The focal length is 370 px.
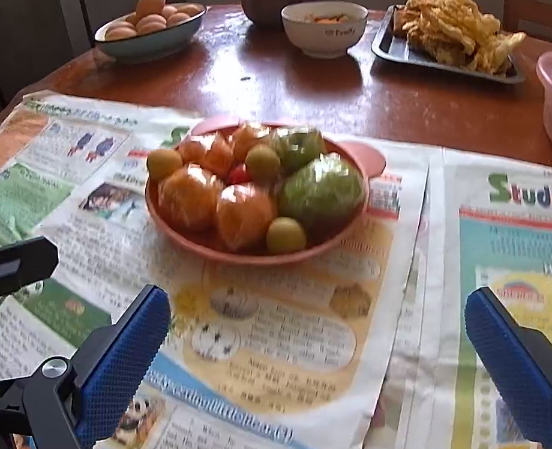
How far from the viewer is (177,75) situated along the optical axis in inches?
17.39

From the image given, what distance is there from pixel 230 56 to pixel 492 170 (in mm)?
370

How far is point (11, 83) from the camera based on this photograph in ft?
2.98

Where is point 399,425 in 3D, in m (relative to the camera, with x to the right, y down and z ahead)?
(0.058, 0.102, 0.157)

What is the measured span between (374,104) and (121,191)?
0.851 ft

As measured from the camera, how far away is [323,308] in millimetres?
207

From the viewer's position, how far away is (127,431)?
16.3 cm

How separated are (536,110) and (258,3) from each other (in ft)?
1.38

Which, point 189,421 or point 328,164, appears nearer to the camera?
point 189,421

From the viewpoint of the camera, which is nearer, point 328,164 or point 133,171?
point 328,164

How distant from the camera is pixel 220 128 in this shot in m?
0.29

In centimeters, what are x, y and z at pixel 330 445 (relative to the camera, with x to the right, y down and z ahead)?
(2.3, 10.7, 15.3)

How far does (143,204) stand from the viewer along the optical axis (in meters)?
0.28

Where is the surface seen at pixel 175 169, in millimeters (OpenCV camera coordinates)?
(-70, -37, 248)

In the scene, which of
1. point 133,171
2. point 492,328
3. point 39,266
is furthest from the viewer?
point 133,171

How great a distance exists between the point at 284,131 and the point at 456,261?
14.3 centimetres

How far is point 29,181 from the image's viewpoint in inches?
12.32

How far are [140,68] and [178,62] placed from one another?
0.06 metres

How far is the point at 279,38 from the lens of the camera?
0.51 metres

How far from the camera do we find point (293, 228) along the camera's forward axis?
208 millimetres

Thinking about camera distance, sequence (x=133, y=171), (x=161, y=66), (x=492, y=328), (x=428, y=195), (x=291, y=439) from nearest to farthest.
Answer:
(x=492, y=328) < (x=291, y=439) < (x=428, y=195) < (x=133, y=171) < (x=161, y=66)

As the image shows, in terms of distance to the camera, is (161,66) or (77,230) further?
(161,66)

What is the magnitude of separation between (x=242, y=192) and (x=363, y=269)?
3.44 inches
